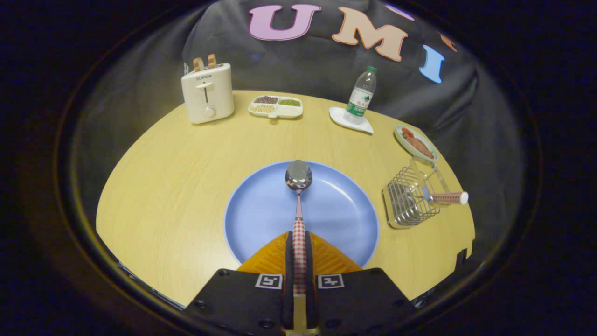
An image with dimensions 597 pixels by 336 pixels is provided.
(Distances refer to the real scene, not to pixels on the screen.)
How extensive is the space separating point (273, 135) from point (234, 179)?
0.504 feet

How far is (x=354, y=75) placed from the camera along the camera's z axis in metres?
0.511

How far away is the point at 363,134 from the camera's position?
0.416 meters

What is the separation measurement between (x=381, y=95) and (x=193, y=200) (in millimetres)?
825

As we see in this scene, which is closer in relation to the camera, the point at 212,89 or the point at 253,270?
the point at 253,270

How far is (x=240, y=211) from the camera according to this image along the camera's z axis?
0.597 feet

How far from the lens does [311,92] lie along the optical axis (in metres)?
0.605

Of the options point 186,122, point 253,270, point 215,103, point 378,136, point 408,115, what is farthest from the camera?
point 408,115

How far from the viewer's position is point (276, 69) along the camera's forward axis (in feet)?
1.674

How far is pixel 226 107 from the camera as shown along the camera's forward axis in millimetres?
311

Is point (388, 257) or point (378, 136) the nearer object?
point (388, 257)

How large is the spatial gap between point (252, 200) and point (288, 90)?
0.627m

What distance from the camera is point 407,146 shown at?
0.402 meters

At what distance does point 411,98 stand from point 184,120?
968 millimetres

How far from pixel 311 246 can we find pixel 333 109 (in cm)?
50.7

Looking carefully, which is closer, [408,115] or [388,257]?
[388,257]

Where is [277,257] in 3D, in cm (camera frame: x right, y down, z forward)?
(-1.8, 7.0, 9.5)

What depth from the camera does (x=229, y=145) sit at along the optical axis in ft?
0.920

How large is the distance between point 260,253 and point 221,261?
94 millimetres

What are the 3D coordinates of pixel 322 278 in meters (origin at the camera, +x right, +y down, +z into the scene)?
(0.011, 0.064, 0.063)

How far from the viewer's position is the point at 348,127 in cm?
42.0

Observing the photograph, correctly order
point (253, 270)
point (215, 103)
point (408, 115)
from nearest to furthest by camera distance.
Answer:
point (253, 270) < point (215, 103) < point (408, 115)

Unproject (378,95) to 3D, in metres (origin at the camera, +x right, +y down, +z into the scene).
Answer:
(0.366, -0.432, 0.576)
